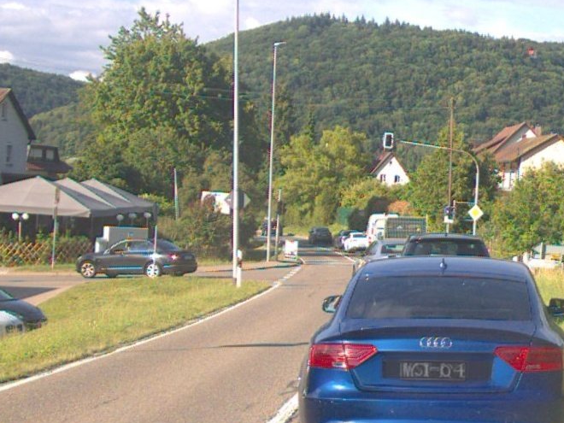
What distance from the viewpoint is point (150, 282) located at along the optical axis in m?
47.6

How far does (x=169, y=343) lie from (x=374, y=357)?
12.5 m

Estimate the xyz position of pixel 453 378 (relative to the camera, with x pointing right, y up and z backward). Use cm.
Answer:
(100, -94, -809)

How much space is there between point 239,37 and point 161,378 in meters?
28.4

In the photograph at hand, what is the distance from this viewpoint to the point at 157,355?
61.0ft

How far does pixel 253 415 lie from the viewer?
1211 centimetres

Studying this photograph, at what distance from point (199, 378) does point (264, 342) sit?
5.06 meters

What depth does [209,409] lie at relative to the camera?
498 inches

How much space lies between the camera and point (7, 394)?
13.8 meters

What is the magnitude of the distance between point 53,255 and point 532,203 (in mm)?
22763

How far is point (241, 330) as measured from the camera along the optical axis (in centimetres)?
2355

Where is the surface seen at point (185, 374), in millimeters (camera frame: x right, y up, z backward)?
(-1046, -1734, -15666)

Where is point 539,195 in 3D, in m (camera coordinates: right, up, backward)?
(13.82, 0.86, -73.48)

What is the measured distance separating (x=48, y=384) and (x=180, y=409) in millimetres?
2716

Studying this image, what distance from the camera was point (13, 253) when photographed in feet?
204

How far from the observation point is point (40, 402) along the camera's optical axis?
43.3 feet

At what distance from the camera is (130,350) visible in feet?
63.5

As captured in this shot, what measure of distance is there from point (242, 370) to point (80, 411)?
3.95m
